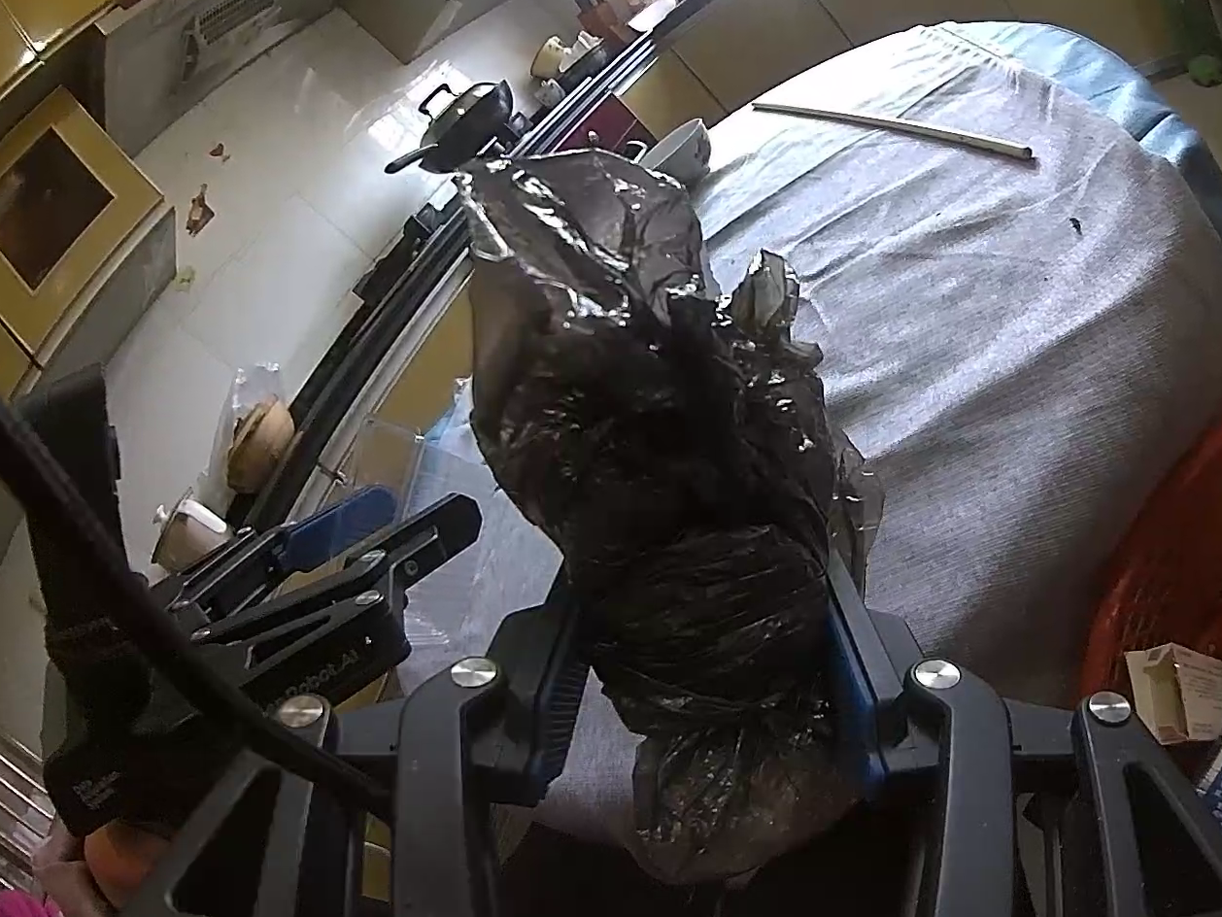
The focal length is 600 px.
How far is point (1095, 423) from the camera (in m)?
0.184
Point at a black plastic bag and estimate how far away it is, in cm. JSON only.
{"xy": [649, 416], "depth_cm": 9.3}
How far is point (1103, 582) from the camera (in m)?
0.188
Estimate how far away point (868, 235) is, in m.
0.371
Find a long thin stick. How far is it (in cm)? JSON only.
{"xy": [763, 105], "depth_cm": 74.3}
